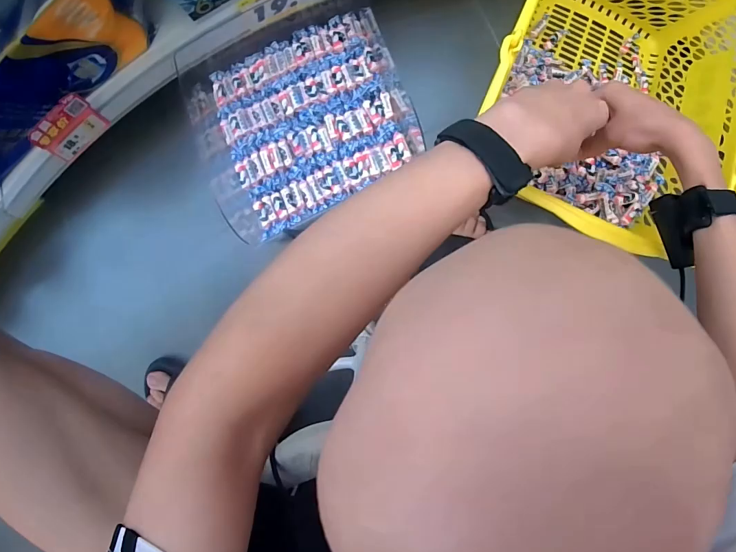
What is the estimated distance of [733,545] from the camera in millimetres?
143

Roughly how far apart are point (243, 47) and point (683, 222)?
60.4 cm

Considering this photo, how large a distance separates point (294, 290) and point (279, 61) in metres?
0.471

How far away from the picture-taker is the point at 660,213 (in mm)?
311

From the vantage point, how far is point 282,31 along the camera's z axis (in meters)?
0.536

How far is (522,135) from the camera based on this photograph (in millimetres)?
244

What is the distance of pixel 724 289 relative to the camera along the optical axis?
8.71 inches

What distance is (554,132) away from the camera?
0.259 m

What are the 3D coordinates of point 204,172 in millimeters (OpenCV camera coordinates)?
(-243, -148, 566)

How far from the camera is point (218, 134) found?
553mm

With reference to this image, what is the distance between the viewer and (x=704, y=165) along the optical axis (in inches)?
9.83

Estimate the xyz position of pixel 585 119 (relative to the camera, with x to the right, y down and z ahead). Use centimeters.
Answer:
(16.1, -12.8, 28.3)

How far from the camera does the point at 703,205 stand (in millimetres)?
243

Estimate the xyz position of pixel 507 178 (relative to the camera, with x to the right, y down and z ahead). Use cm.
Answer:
(8.0, -5.9, 23.5)
